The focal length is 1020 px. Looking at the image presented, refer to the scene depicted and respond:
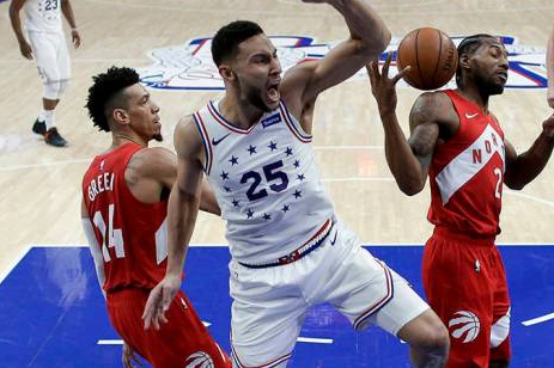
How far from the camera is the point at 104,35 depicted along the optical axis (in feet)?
53.7

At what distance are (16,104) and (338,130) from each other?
390cm

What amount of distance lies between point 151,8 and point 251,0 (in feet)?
6.82

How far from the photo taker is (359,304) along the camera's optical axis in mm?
3948

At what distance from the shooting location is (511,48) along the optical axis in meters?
14.4

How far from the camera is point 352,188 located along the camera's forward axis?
8.59 metres

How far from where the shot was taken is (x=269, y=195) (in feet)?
12.7

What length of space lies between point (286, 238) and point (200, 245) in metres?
3.59

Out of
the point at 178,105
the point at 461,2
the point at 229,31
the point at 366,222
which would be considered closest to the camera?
the point at 229,31

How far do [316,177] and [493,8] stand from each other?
15.3m

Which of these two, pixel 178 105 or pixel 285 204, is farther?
pixel 178 105

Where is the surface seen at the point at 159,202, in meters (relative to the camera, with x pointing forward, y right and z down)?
(4.12, -0.47, 0.07)

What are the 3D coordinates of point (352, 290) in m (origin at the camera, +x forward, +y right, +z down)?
(3.95, 0.29, 0.42)

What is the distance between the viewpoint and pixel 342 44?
4.00 metres

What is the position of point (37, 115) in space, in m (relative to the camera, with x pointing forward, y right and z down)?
(11.26, -2.61, -0.75)

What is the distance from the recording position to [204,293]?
657cm

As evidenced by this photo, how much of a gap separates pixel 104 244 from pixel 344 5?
1354 millimetres

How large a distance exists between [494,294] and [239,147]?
4.43ft

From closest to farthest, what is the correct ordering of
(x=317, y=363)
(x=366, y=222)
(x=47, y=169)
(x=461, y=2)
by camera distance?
(x=317, y=363) → (x=366, y=222) → (x=47, y=169) → (x=461, y=2)

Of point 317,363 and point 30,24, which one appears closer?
point 317,363

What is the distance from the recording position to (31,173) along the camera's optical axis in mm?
9215

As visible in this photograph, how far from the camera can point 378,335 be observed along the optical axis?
234 inches

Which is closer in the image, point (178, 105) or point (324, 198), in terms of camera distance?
point (324, 198)
